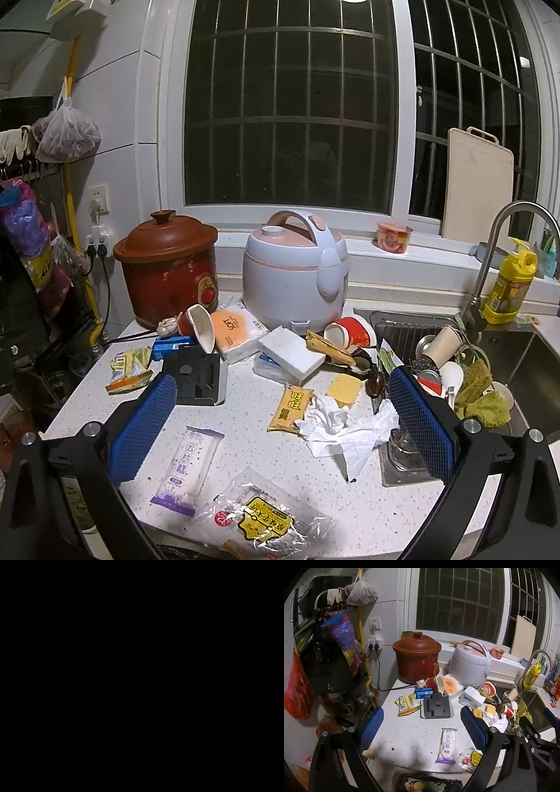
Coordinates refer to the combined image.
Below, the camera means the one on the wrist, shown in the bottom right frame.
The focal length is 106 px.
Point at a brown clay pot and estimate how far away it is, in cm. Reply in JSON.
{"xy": [417, 657], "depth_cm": 43.4}
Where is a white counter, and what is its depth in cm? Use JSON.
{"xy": [415, 732], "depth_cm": 33.3}
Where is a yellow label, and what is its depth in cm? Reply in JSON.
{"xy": [473, 756], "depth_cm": 24.7}
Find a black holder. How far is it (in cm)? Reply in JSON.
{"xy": [436, 706], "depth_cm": 38.9}
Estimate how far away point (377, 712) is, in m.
0.097
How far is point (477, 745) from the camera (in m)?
0.067
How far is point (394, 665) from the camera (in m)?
0.746
